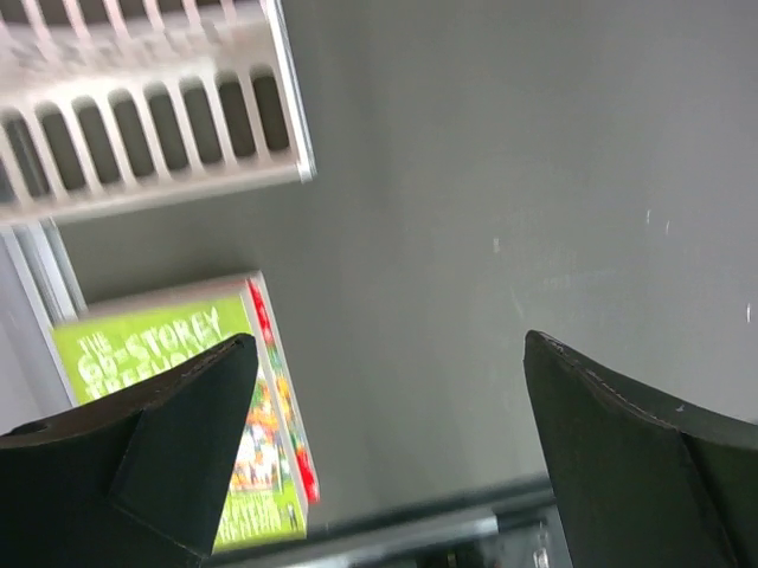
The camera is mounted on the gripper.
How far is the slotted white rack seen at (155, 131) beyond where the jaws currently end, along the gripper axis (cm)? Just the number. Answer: 19.9
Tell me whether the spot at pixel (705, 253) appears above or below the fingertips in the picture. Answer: above
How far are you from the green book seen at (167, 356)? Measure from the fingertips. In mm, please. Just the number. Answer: 223
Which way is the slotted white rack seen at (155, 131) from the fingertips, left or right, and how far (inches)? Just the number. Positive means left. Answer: 6.3
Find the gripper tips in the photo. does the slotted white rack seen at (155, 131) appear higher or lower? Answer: higher
